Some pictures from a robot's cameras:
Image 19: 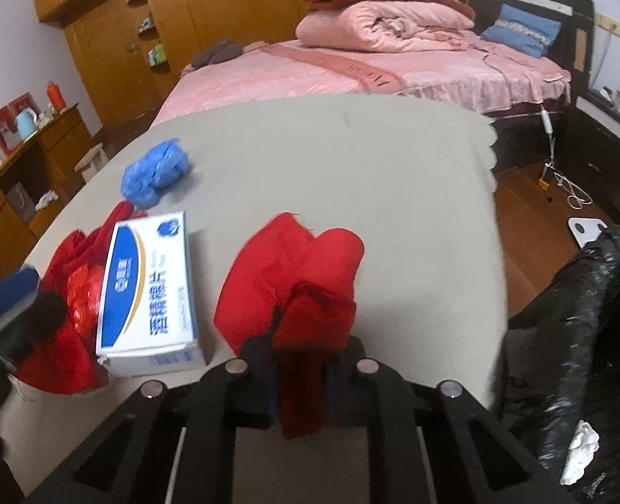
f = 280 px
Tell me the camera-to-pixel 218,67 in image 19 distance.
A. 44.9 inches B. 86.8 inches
A
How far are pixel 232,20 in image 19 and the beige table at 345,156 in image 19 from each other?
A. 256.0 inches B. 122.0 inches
B
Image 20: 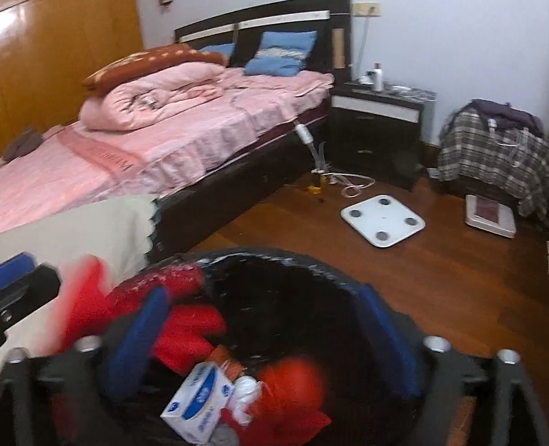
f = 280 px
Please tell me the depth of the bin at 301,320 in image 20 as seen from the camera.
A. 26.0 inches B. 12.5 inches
B
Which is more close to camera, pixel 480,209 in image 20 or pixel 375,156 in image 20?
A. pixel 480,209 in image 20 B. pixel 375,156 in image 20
A
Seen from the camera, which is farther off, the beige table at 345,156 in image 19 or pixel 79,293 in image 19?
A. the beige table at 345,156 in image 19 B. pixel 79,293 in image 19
A
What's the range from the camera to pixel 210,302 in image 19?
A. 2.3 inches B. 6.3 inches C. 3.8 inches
B
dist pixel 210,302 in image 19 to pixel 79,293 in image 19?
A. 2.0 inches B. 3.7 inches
B
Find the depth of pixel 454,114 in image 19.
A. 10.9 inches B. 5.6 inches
A
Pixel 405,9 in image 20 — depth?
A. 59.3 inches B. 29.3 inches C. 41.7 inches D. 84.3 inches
C
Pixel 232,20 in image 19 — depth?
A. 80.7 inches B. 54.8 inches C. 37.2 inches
A
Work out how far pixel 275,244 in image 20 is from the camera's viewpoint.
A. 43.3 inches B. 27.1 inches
A
